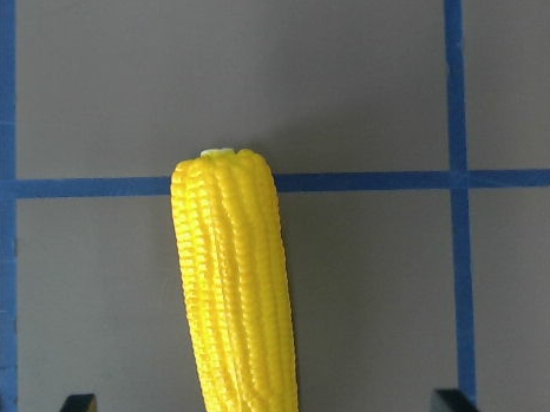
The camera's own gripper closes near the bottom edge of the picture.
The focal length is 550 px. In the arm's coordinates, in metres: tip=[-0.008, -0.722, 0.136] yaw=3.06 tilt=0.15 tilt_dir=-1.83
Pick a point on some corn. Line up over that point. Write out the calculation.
Corn: pixel (226, 209)
Spot straight below the gripper: (239, 343)
Gap right in the picture ≈ -0.006 m
Gap up in the picture ≈ 0.060 m
Picture right, in the arm's axes = (cos(yaw), sin(yaw)) = (cos(3.06), sin(3.06)) = (-0.997, 0.082)
Picture up, in the arm's axes = (-sin(yaw), cos(yaw)) = (-0.082, -0.997)
Move = gap right · picture right + gap up · picture up = -0.006 · (-0.997, 0.082) + 0.060 · (-0.082, -0.997) = (0.001, -0.060) m
New position = tip + move = (-0.008, -0.722) + (0.001, -0.060) = (-0.007, -0.782) m
Length of the move = √(0.001² + (-0.060)²) = 0.060 m
Lined up already (within 0.02 m)? 0.060 ≥ 0.02, so no
